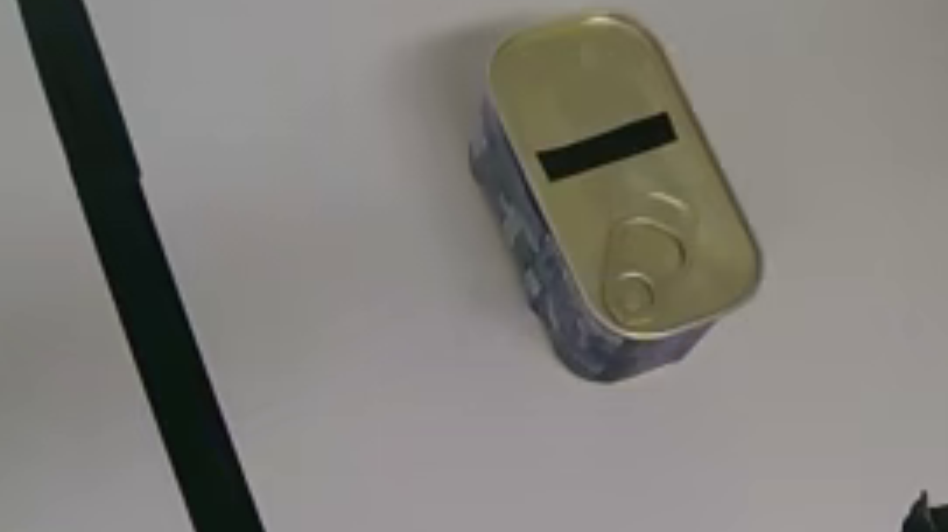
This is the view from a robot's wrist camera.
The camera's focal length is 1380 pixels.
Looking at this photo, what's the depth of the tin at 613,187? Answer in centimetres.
about 39.2 cm

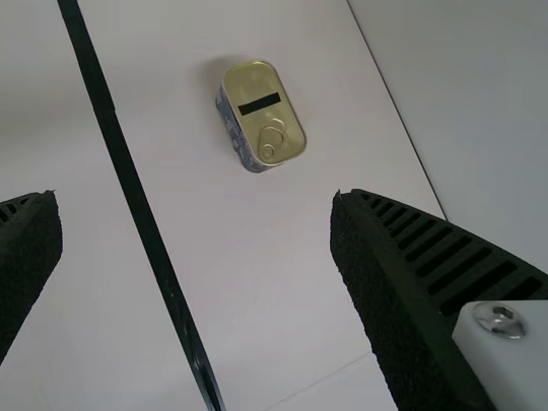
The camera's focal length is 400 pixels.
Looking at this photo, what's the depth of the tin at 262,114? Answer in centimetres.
about 37.1 cm

